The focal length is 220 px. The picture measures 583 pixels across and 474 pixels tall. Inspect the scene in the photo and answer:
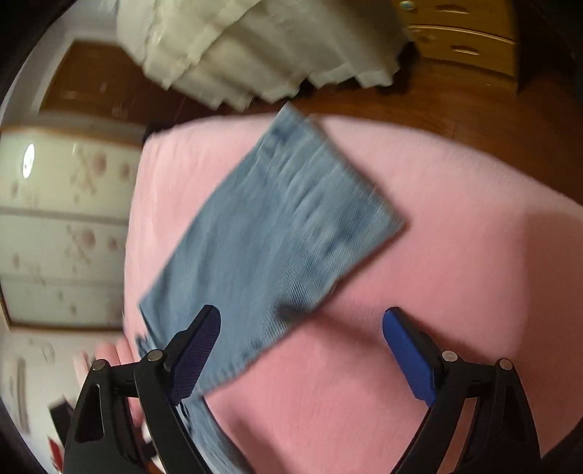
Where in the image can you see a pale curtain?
(255, 47)

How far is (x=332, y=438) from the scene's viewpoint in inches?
4.40
